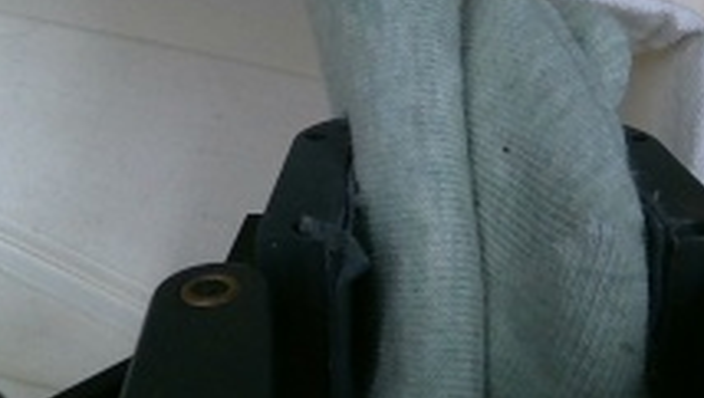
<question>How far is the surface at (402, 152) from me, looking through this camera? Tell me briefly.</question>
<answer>8.3 cm or so.</answer>
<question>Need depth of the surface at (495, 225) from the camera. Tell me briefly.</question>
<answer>The camera is 8.2 cm from the surface at (495, 225).</answer>
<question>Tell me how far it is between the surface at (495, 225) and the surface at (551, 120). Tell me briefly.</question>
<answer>Best guess: 1.4 cm.</answer>
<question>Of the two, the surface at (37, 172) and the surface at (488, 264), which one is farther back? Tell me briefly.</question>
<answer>Farther: the surface at (37, 172)</answer>
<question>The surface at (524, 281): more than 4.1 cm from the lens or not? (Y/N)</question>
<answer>Y.</answer>
